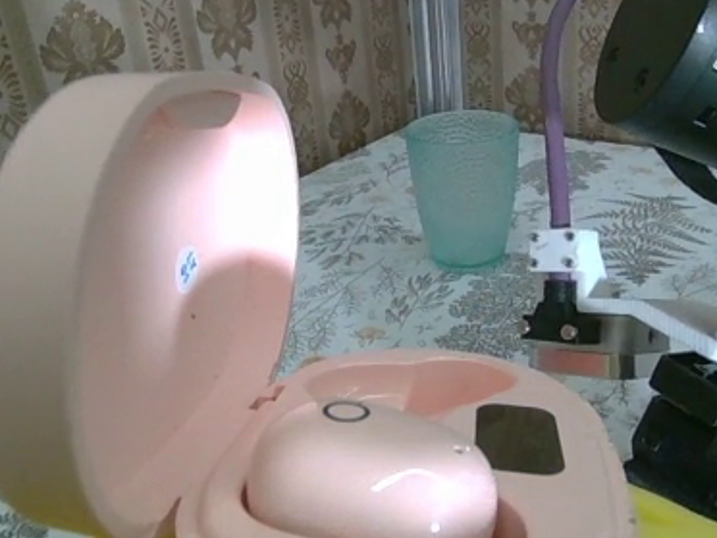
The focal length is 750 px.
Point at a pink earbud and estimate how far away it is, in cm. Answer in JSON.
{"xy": [372, 479], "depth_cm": 5.8}
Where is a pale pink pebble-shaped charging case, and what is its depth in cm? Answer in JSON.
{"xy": [137, 242], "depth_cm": 6.9}
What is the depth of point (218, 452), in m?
0.07
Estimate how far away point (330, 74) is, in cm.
76.6
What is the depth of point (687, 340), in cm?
22.9
